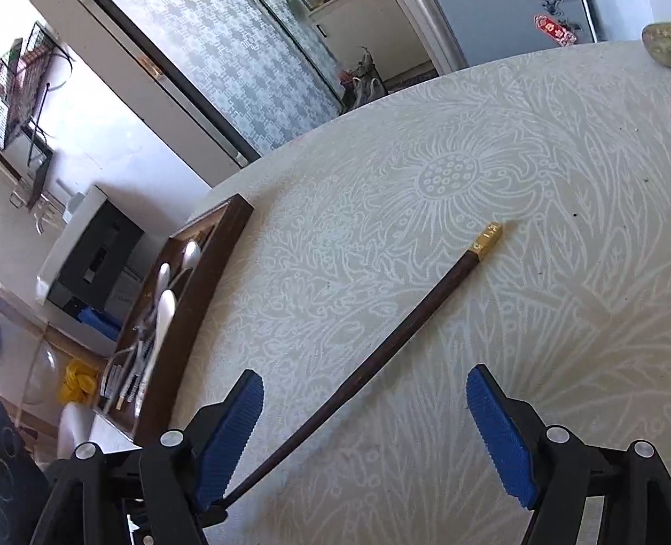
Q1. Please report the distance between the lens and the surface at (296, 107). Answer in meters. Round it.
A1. 1.32

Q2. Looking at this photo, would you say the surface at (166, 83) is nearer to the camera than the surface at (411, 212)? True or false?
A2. False.

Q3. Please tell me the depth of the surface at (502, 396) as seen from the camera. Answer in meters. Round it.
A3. 0.08

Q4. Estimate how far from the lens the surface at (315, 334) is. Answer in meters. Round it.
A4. 0.19

